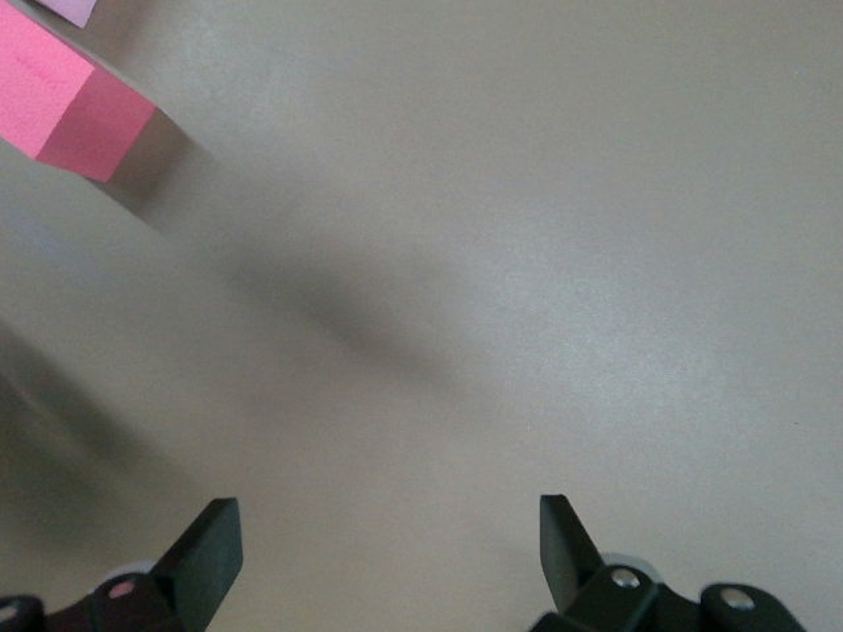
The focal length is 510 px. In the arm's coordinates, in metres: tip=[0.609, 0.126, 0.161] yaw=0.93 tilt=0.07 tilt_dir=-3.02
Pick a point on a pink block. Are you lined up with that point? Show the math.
Pink block: at (69, 112)
Spot straight below the gripper: (418, 394)
Error right in the image ≈ -0.181 m
Error up in the image ≈ 0.164 m
Image right, in the arm's axes = (cos(yaw), sin(yaw)) = (cos(0.93), sin(0.93)) = (0.598, 0.802)
Image up, in the arm's axes = (-sin(yaw), cos(yaw)) = (-0.802, 0.598)
Move = error right · image right + error up · image up = -0.181 · (0.598, 0.802) + 0.164 · (-0.802, 0.598) = (-0.240, -0.047) m
Goal = tip + move = (0.609, 0.126) + (-0.240, -0.047) = (0.369, 0.079) m
Length of the move = √((-0.240)² + (-0.047)²) = 0.245 m
Lined up (within 0.02 m)? 0.245 ≥ 0.02, so no
